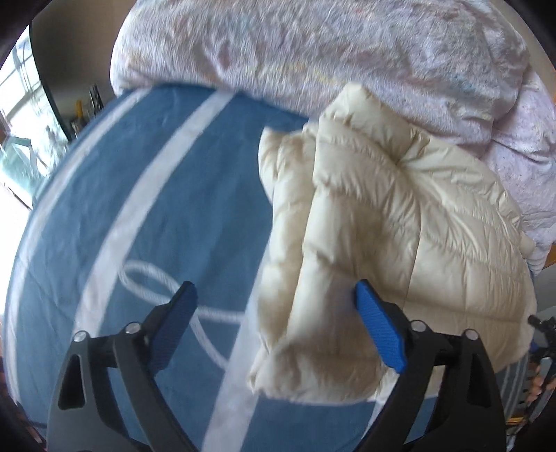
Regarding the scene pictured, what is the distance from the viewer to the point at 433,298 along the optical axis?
0.131 metres

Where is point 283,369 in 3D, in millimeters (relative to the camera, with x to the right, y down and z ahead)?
(3, 68, 87)

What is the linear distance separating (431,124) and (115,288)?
0.367m

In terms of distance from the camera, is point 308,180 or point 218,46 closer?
point 308,180

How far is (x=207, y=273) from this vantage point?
14.4 centimetres

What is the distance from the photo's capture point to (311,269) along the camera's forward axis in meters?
0.111

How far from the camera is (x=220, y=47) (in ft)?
0.585

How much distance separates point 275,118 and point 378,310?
22.5 cm

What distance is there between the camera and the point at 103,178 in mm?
158

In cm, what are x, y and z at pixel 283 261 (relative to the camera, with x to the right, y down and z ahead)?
(0.3, 1.9, 11.8)

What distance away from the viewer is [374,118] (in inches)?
6.12

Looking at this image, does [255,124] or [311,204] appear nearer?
[311,204]

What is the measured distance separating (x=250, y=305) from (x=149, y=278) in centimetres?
7.7

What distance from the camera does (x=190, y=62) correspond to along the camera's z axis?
18.6 centimetres

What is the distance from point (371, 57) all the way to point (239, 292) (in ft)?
0.898

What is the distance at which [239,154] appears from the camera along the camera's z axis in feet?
0.638

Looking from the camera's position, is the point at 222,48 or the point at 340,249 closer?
the point at 340,249

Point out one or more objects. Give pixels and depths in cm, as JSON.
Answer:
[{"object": "cream quilted puffer jacket", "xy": [382, 216], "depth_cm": 13.9}, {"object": "crumpled pale pink floral duvet", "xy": [312, 52], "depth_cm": 18.0}]
